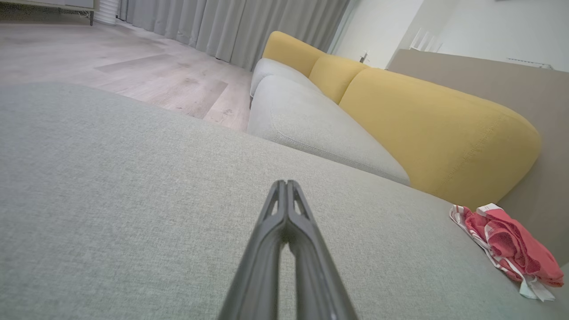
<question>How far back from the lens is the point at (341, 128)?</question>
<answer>roughly 81 centimetres</answer>
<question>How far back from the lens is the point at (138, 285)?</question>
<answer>roughly 14 centimetres</answer>
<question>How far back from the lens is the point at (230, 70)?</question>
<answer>roughly 284 centimetres</answer>
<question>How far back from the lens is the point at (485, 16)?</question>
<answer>roughly 131 centimetres</answer>
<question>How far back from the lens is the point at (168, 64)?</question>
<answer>roughly 194 centimetres</answer>
